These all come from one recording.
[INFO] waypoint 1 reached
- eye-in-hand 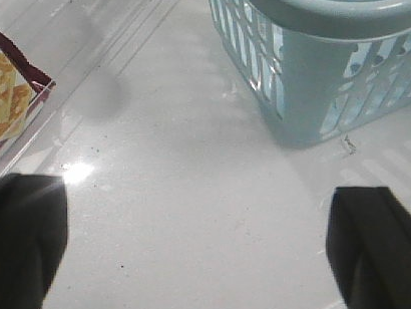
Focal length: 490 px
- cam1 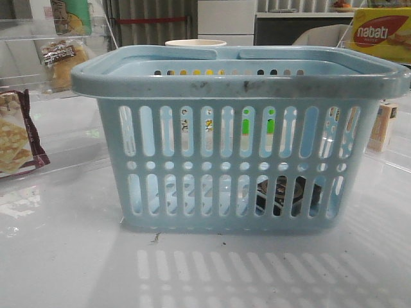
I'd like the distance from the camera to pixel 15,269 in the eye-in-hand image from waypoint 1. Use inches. 3.2 in
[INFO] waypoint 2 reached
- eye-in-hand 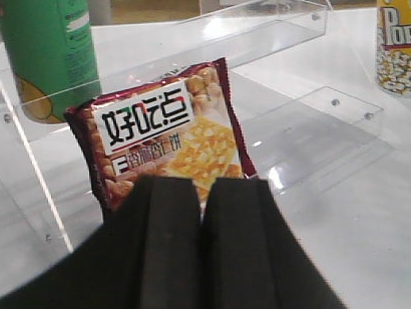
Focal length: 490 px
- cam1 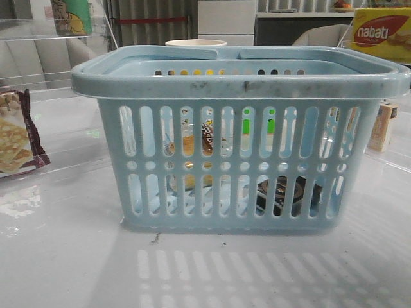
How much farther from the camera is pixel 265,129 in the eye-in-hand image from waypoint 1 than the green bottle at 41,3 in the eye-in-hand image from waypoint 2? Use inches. 2.8 in
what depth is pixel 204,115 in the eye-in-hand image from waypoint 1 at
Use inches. 16.4 in
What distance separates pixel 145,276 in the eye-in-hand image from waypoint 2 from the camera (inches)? 3.3 in
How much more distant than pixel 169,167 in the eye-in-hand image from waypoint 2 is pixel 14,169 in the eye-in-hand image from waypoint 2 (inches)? 5.4 in
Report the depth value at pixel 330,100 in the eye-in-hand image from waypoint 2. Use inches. 24.0 in
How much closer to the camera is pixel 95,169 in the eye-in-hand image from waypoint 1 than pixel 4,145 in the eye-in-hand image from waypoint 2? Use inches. 6.7 in
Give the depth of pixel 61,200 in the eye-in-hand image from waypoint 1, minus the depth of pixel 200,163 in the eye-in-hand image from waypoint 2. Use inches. -11.6 in
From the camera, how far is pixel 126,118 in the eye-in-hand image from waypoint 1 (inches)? 16.6 in
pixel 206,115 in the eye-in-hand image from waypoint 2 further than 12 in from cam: yes
